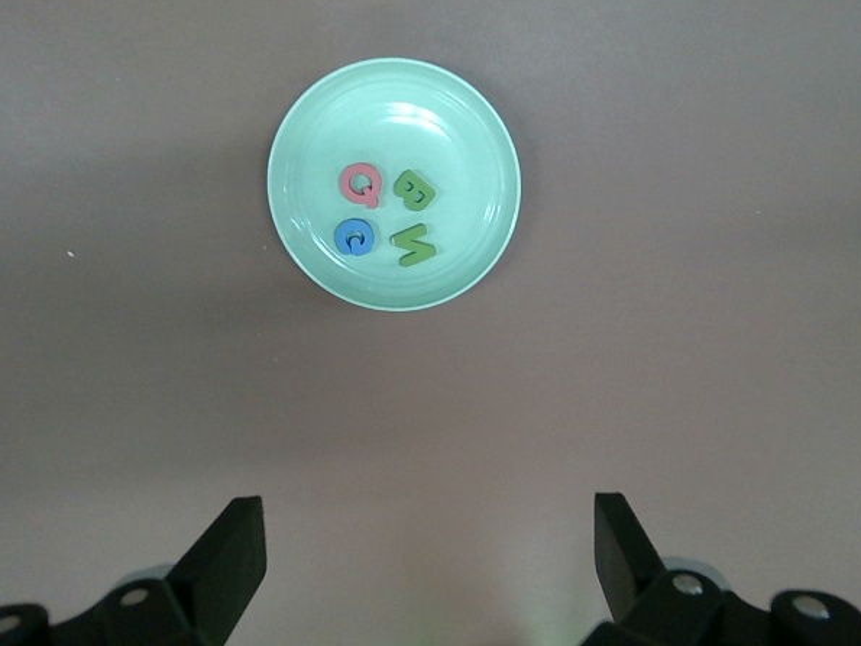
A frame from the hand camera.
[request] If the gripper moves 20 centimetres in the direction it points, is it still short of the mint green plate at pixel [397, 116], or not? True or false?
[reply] true
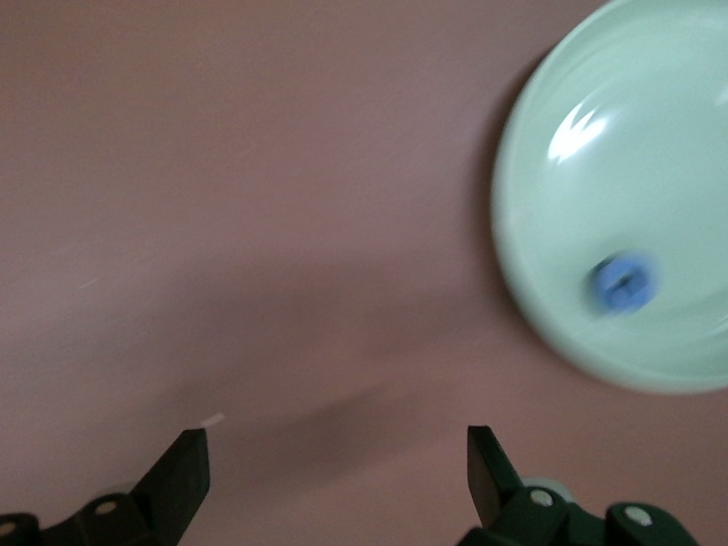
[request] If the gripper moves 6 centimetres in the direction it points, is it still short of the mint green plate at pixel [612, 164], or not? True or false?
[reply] true
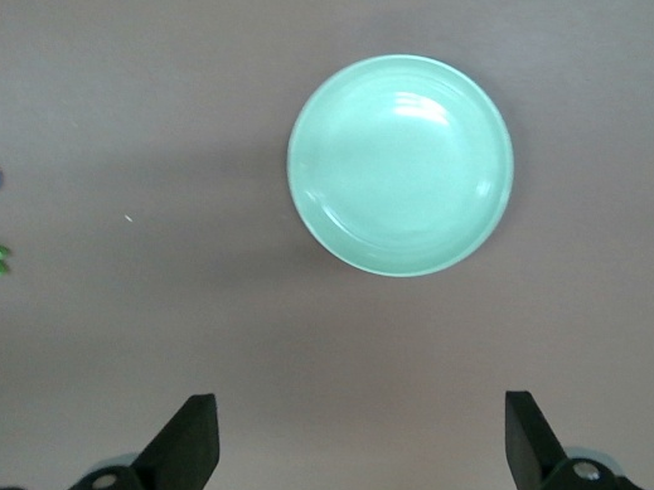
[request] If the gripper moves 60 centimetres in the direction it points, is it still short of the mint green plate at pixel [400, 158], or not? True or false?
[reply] false
